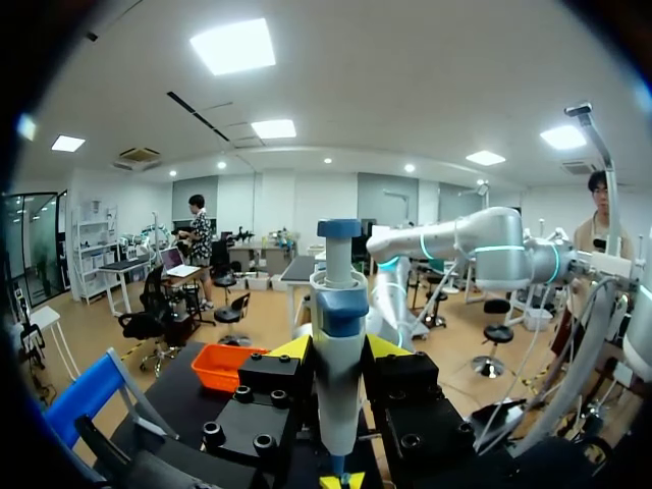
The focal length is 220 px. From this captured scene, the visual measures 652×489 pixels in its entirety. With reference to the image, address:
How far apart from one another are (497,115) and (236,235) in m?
5.020

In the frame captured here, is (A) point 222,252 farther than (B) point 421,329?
Yes

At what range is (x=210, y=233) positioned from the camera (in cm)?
267.2

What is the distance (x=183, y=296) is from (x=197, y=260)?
551 mm

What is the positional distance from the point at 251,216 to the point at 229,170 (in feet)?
4.344

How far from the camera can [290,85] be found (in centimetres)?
163.2

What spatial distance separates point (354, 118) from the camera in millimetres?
2480

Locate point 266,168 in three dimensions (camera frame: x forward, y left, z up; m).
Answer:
(4.761, 1.714, 2.107)

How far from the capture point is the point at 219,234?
5.132 metres

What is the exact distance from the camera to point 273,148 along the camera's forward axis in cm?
343.3

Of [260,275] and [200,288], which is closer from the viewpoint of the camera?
[200,288]

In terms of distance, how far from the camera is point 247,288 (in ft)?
12.097

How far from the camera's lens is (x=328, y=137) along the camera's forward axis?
10.457 feet

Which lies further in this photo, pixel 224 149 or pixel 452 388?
pixel 224 149

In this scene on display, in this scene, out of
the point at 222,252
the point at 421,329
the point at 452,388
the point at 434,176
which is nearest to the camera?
the point at 452,388

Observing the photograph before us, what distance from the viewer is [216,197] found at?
5.024 m

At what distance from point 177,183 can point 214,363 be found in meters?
6.423

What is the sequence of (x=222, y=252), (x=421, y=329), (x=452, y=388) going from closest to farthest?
(x=452, y=388) → (x=421, y=329) → (x=222, y=252)

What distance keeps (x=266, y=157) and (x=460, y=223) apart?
4227mm

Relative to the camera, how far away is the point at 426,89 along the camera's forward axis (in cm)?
155.8

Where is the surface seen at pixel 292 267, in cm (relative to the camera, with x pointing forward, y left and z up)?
(231.1, 47.8, -13.1)

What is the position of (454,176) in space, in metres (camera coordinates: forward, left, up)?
(4.629, -2.972, 1.985)

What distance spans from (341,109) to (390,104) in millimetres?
604
